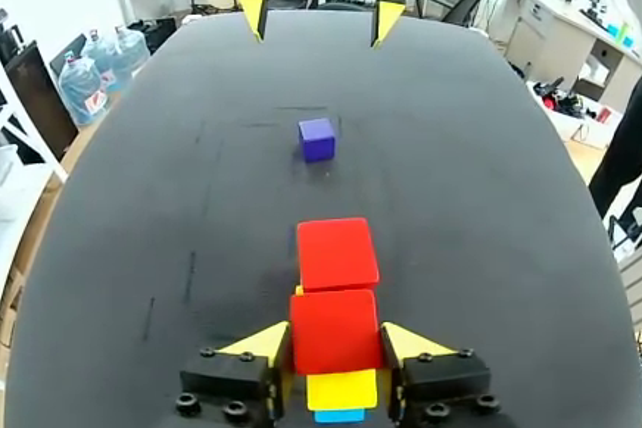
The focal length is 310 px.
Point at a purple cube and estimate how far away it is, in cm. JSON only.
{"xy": [317, 138], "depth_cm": 29.0}
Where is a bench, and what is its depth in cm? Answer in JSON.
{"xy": [146, 233], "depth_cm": 25.4}
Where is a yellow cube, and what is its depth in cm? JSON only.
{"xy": [339, 390], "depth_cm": 11.7}
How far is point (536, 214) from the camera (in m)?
0.293
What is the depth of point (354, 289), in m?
0.113
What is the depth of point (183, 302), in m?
0.222
